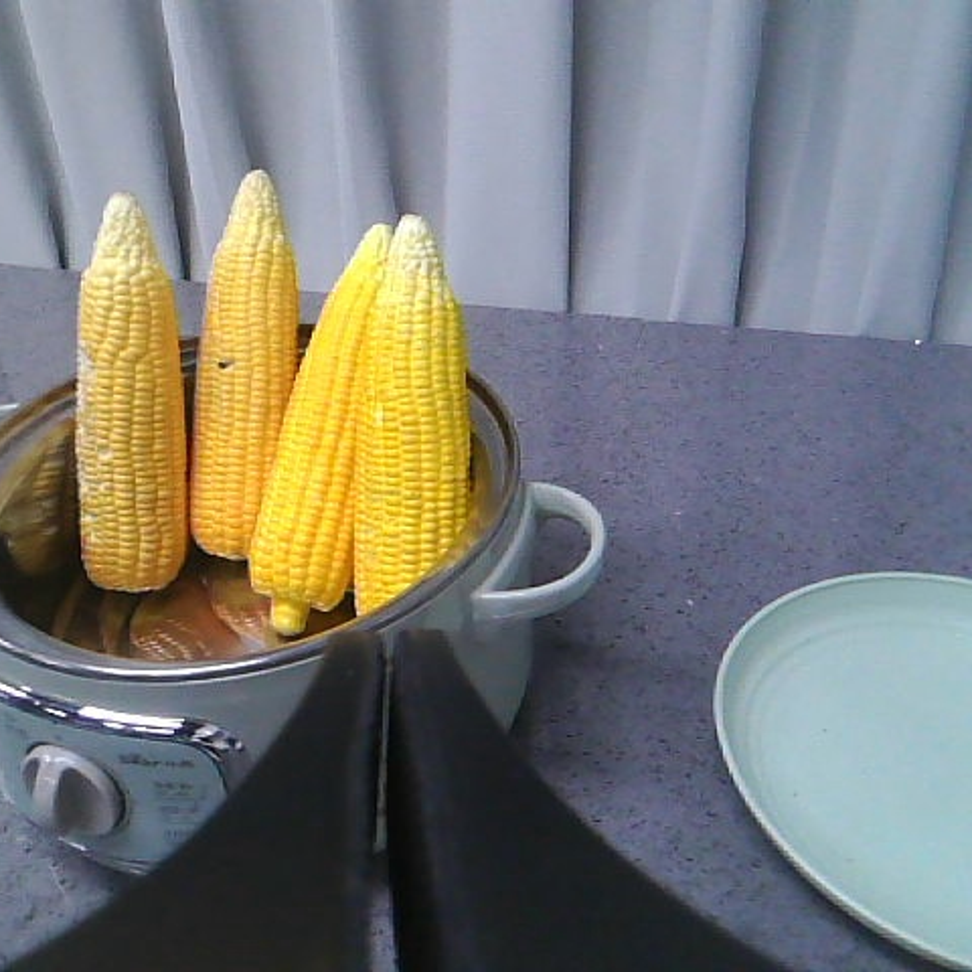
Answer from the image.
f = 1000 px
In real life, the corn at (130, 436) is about seven inches long.
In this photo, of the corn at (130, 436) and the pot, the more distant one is the corn.
